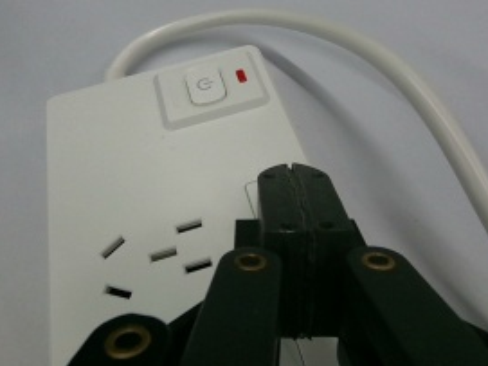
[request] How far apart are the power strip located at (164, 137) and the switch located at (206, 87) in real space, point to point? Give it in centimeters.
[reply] about 2.4 centimeters
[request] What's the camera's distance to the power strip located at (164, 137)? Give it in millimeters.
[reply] about 134 millimeters
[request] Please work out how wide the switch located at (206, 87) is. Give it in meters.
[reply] about 0.013 meters
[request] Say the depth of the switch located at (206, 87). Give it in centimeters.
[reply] about 14.0 centimeters
